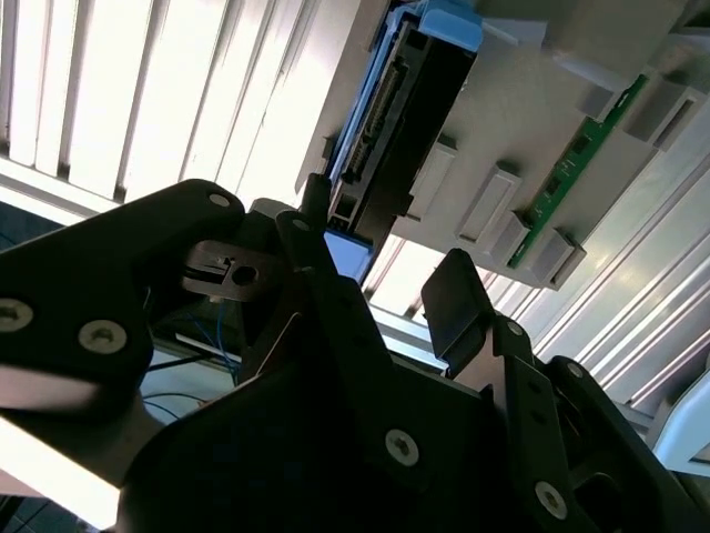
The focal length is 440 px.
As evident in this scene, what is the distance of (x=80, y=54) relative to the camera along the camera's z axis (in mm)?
266

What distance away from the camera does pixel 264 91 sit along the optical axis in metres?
0.275

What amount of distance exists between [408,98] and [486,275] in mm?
235

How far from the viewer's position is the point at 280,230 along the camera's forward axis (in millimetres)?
109

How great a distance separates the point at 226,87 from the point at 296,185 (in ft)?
0.247

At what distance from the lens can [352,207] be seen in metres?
0.149

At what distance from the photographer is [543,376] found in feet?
0.321

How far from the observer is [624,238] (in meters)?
0.320

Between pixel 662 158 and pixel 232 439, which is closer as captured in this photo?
pixel 232 439

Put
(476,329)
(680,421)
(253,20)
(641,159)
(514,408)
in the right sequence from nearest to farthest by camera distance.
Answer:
1. (514,408)
2. (476,329)
3. (253,20)
4. (641,159)
5. (680,421)

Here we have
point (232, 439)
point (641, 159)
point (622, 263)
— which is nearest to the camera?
point (232, 439)

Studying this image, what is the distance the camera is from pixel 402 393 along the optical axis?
73mm

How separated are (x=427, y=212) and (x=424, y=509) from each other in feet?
0.836

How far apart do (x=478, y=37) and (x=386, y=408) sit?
0.096m

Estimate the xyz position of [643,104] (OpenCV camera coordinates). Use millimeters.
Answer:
(177, -97, 265)

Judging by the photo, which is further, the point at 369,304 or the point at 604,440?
the point at 369,304

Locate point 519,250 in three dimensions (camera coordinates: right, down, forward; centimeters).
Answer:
(11.1, -0.9, 29.4)

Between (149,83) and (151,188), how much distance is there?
0.071 meters

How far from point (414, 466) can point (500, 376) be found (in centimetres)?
4.1

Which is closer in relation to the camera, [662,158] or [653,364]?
[662,158]

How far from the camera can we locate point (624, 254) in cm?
32.7

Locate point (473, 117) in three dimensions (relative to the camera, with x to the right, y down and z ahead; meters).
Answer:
(0.074, -0.091, 0.271)

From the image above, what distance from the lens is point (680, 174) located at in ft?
0.970
